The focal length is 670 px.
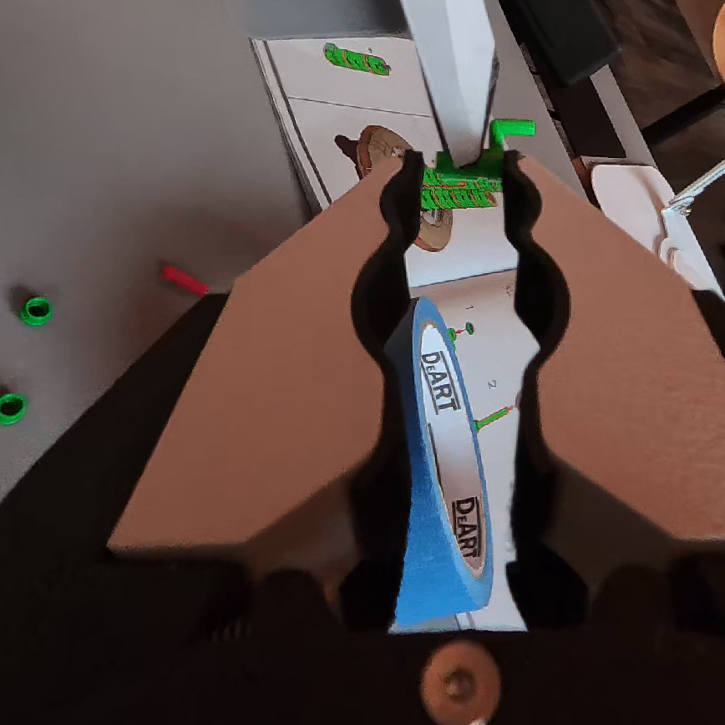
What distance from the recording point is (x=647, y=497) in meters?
0.068

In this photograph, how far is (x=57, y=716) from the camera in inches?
2.52

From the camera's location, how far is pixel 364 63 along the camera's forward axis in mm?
340

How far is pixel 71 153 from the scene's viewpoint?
22.7 centimetres

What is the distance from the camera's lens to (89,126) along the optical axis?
0.768 feet

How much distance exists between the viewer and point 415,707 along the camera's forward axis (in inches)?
2.20

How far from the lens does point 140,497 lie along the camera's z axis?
0.253 feet
